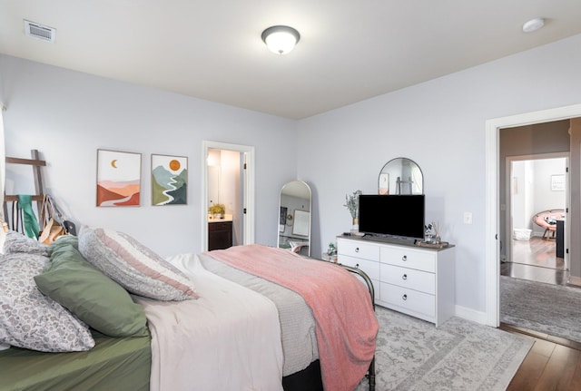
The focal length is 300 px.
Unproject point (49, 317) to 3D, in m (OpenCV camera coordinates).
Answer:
(-0.89, 0.45, 1.10)

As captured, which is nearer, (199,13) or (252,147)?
(199,13)

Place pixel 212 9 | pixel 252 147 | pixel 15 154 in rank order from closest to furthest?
pixel 212 9 → pixel 15 154 → pixel 252 147

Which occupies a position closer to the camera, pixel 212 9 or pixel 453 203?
pixel 212 9

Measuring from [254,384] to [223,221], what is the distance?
173 inches

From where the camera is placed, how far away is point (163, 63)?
3029 millimetres

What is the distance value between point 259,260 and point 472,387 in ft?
5.60

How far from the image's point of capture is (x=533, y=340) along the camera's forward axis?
8.77 ft

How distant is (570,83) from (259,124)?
12.0 ft

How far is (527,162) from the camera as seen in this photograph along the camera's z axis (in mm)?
8953

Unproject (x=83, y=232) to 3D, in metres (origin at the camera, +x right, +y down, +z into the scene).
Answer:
(-1.15, 0.21, 1.67)

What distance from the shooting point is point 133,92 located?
362cm

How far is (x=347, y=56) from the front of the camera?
288cm

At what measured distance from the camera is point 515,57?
2871mm

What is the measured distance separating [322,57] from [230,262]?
6.85 feet

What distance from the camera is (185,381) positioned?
1.21 meters

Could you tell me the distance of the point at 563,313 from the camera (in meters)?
3.26

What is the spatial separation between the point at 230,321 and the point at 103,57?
9.51 ft

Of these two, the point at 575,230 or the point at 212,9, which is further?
the point at 575,230

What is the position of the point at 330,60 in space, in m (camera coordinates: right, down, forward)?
(0.40, -1.33, 2.95)

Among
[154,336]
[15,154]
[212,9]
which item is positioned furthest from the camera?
[15,154]

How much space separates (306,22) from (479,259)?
2.84m

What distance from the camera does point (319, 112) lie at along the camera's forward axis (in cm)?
479
